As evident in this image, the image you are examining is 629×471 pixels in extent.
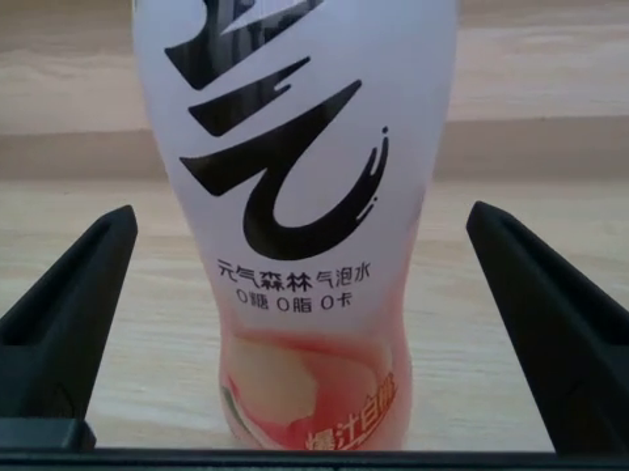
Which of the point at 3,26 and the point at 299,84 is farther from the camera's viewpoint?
the point at 3,26

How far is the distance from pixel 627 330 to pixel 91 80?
0.545 metres

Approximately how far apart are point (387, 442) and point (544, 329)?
7.0 cm

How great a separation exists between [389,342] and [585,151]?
1.109ft

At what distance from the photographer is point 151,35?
6.8 cm

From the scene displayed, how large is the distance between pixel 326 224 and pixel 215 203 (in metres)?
0.022

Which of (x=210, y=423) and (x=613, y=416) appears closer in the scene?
(x=613, y=416)

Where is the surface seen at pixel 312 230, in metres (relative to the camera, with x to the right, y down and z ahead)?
(-0.001, -0.001, 0.083)

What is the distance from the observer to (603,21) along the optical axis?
15.11 inches

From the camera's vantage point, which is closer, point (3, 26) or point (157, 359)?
point (157, 359)

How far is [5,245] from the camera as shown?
1.028 ft

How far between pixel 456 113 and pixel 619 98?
138 millimetres

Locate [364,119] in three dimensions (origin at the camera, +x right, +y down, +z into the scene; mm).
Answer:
(8, -19, 71)

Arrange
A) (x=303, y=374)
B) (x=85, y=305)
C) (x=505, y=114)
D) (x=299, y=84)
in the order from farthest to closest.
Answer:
(x=505, y=114), (x=303, y=374), (x=85, y=305), (x=299, y=84)

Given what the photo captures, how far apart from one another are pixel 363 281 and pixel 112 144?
461 mm

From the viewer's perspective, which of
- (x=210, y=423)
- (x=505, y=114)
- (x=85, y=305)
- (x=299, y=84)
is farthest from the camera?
(x=505, y=114)

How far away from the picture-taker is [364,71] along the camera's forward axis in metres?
0.066

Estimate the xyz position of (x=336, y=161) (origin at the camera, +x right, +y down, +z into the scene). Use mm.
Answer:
(4, -12, 74)

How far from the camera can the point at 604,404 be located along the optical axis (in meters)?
0.076

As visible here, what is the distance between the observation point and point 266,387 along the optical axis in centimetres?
11.8

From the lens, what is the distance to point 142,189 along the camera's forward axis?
37.5 cm

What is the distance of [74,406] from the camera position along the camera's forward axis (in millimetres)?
80

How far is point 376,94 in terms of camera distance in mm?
69
